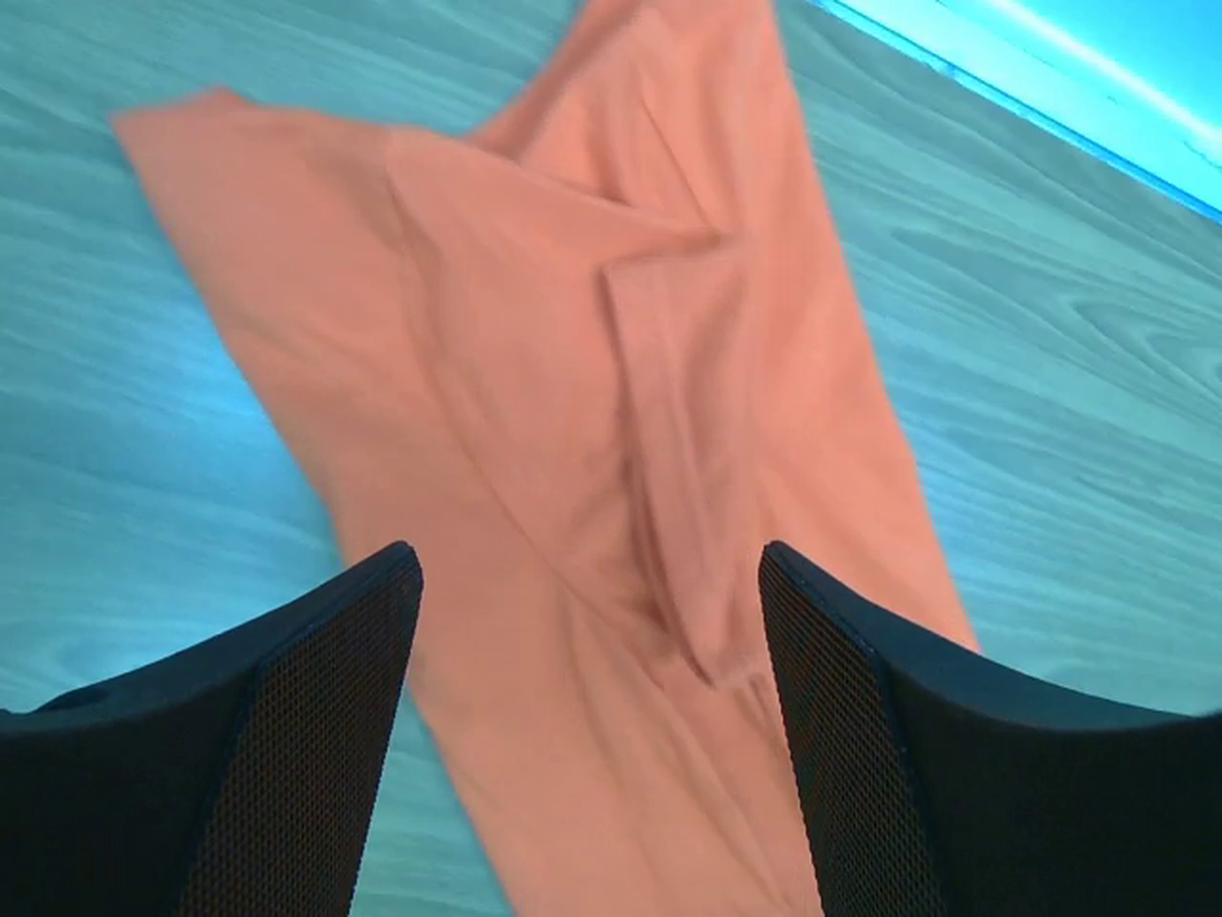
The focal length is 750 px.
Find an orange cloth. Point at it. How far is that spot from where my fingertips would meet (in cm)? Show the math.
Where the fingertips would meet: at (586, 551), depth ≈ 14.9 cm
Orange cloth: at (554, 348), depth ≈ 27.5 cm
Ahead = object depth − fingertip depth = 27.5 − 14.9 = 12.6 cm
Right of the fingertips ≈ -1.7 cm
Down from the fingertips ≈ -6.1 cm
Distance = √(ahead² + right² + down²) = √(12.6² + (-1.7)² + (-6.1)²) = 14.1 cm
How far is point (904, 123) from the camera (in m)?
0.307
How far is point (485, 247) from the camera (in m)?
0.267
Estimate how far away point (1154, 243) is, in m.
0.344
